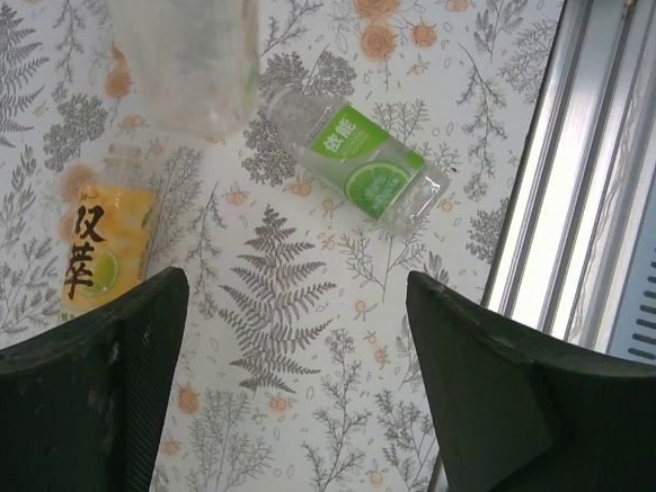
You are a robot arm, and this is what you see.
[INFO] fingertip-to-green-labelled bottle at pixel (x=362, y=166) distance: 7.2 inches.
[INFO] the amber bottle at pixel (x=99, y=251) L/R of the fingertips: Left.
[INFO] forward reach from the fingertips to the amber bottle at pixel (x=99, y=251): 4.9 inches.
